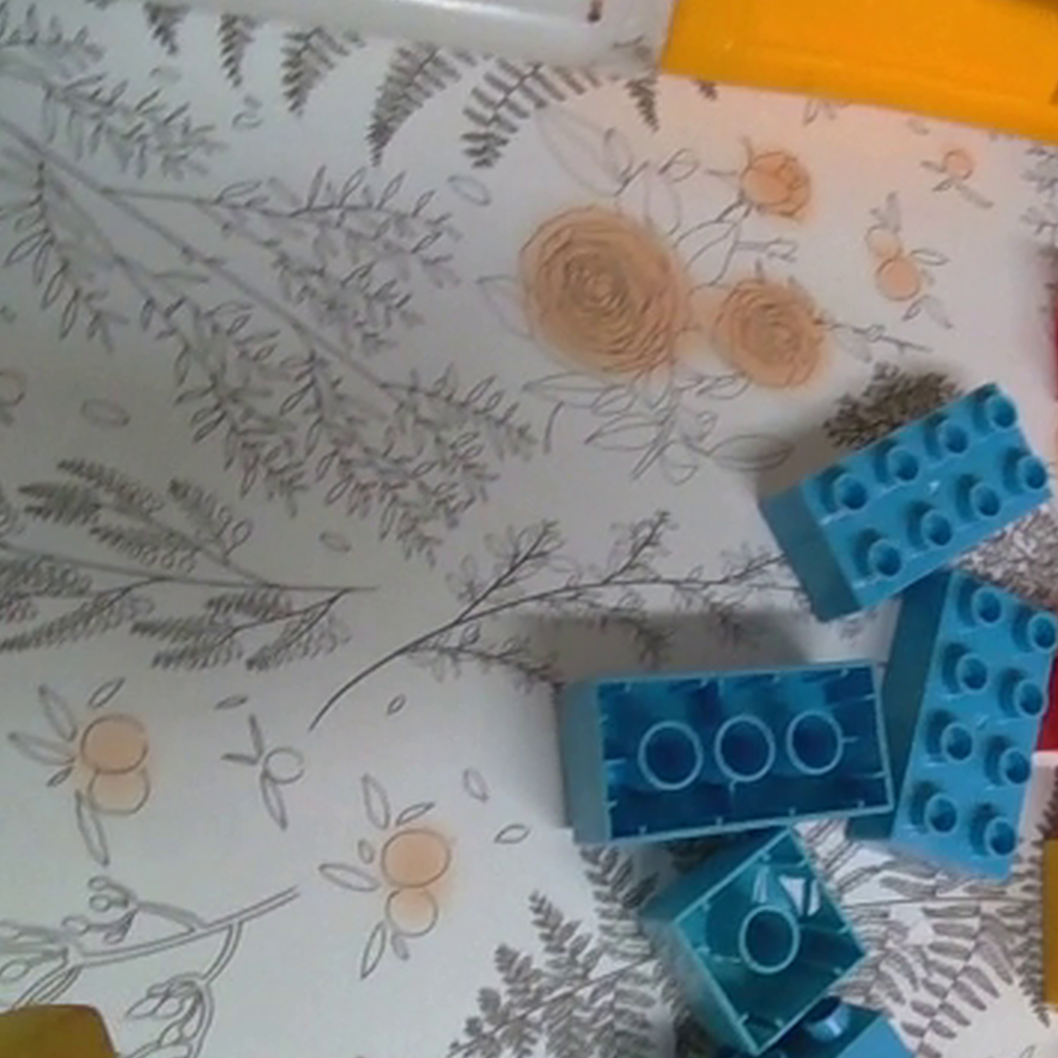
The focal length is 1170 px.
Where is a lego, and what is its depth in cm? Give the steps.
Location: (740, 752)
Opposite edges: (566, 764), (887, 744)
Span in the image = sqrt((887 - 566)^2 + (764 - 744)^2) = 322 px
Actual span ≈ 6.7 cm
Distance from the camera = focal length * actual span / span in the image = 1170 * 6.7 / 322 = 24.3 cm
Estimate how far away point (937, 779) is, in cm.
25.0
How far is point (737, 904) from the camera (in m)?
0.229
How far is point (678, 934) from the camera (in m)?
0.218
